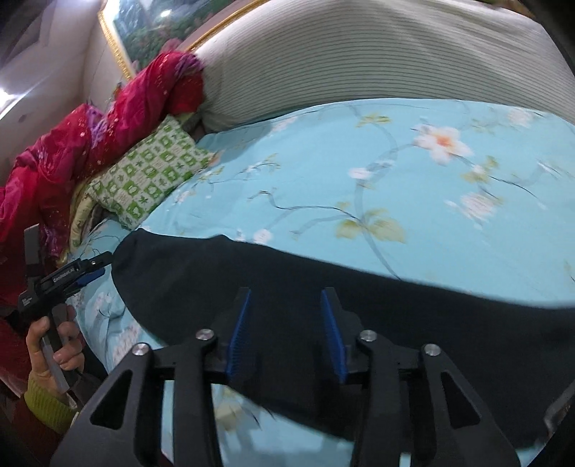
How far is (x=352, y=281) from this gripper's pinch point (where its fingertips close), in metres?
0.076

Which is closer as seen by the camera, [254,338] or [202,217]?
[254,338]

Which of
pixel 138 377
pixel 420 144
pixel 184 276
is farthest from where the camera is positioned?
pixel 420 144

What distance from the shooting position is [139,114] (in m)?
0.473

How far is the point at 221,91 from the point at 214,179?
13.28 inches

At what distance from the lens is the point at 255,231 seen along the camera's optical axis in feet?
1.032

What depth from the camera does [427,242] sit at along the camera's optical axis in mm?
195

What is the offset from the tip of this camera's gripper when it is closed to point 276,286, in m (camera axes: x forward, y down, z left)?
(0.079, 0.011, 0.010)

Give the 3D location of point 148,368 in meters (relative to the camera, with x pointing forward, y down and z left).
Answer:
(0.056, 0.046, 0.048)

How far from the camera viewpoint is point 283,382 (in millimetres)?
146

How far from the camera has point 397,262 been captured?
195 mm

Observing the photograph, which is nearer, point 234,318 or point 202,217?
point 234,318

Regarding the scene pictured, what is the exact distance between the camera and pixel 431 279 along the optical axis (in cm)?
16.9

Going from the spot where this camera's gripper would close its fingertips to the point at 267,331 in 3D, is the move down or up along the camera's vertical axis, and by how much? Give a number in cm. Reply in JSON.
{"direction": "down", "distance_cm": 4.7}

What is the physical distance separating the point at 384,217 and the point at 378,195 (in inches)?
1.64

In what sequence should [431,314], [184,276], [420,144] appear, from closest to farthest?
[431,314], [184,276], [420,144]

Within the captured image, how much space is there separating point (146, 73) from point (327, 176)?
2.152 feet

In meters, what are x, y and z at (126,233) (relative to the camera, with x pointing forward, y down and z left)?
(0.489, -0.009, 0.434)

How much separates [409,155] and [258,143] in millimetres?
368

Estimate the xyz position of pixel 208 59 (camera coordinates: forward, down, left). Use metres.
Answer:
(0.488, -0.548, 0.239)

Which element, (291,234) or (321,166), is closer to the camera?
(291,234)

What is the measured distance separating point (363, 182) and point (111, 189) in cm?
59.8

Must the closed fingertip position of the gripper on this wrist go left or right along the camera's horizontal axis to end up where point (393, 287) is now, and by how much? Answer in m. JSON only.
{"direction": "right", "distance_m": 0.088}

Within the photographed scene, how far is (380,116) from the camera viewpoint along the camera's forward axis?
1.219ft

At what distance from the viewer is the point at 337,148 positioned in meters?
0.375

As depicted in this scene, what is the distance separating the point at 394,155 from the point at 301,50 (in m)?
0.354

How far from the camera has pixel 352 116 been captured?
1.327ft
